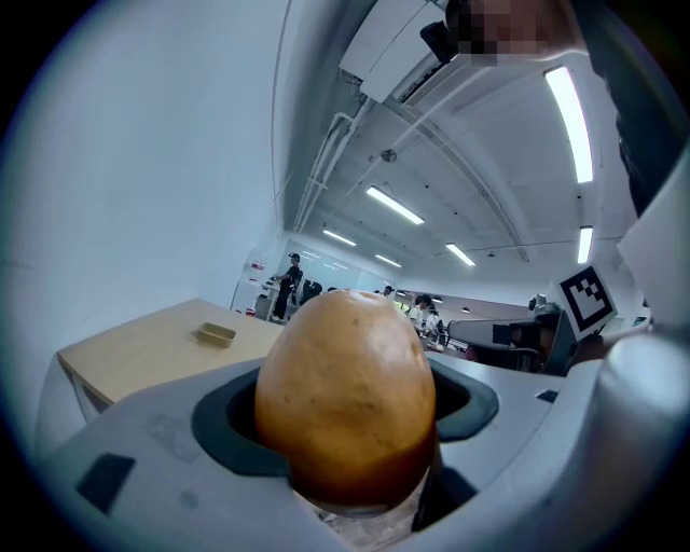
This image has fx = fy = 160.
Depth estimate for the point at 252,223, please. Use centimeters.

163.9 centimeters.

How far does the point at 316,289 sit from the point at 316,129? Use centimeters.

252.1 centimeters.

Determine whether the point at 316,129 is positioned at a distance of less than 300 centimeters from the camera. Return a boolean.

True

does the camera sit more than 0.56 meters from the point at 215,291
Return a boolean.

True

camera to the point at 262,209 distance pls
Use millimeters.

1782 millimeters.

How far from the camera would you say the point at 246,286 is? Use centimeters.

196.1 centimeters.

